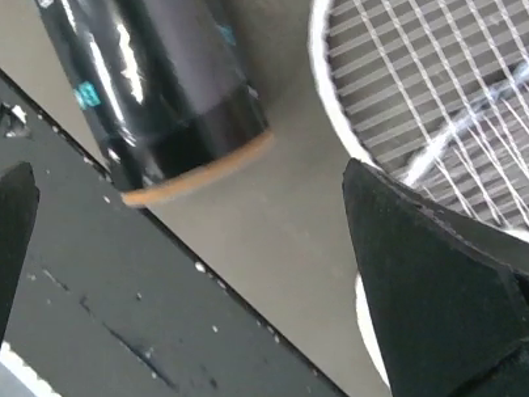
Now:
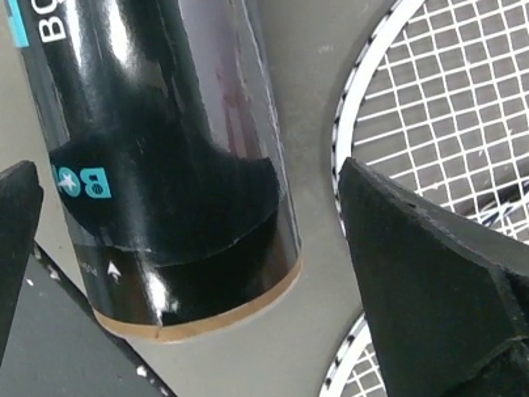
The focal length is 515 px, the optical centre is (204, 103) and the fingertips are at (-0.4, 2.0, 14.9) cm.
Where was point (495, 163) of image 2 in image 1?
[475, 52]
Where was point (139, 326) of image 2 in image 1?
[136, 192]
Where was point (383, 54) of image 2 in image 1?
out of view
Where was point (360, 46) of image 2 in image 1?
out of view
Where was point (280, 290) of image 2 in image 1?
[244, 152]
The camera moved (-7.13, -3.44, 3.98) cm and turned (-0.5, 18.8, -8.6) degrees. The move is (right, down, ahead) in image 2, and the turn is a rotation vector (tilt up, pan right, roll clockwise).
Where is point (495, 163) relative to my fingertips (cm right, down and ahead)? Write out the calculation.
Match in image 1: (475, 52)
Lens distortion: small
Corrected for the turn = (475, 52) rotated by (0.5, -18.8, 8.6) degrees = (290, 78)
Disparity in x = 290 - 495 = -205 px
Pixels from centre = 290 - 204 = 86 px
Depth = (focal length · move right - pixels from centre · move ahead) / disparity = (515 · (-7.13) - 86 · 3.98) / (-205) = (-3671.95 - 342.28) / (-205) = -4014.23 / (-205) = 19.6 cm
Right of the camera = (x - centre x) · depth / focal length = (495 - 204) · 19.6 / 515 = 11.1 cm
Down from the camera = (y - centre y) · depth / focal length = (163 - 103) · 19.6 / 515 = 2.3 cm
Offset = (right, down, depth) - fingertips = (11.1, 2.3, 19.6) - (-0.4, 2.0, 14.9) = (11.5, 0.3, 4.7) cm
Would closing now pinch that exact spot? no
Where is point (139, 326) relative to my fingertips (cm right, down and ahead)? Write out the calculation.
Match in image 1: (136, 192)
Lens distortion: small
Corrected for the turn = (136, 192) rotated by (0.5, -18.8, 8.6) degrees = (-64, 171)
Disparity in x = -64 - 139 = -203 px
Pixels from centre = -64 - 204 = -268 px
Depth = (focal length · move right - pixels from centre · move ahead) / disparity = (515 · (-7.13) - (-268) · 3.98) / (-203) = (-3671.95 - (-1066.64)) / (-203) = -2605.31 / (-203) = 12.8 cm
Right of the camera = (x - centre x) · depth / focal length = (139 - 204) · 12.8 / 515 = -1.6 cm
Down from the camera = (y - centre y) · depth / focal length = (326 - 103) · 12.8 / 515 = 5.5 cm
Offset = (right, down, depth) - fingertips = (-1.6, 5.5, 12.8) - (-0.4, 2.0, 14.9) = (-1.2, 3.5, -2.1) cm
Would closing now pinch that exact spot? maybe
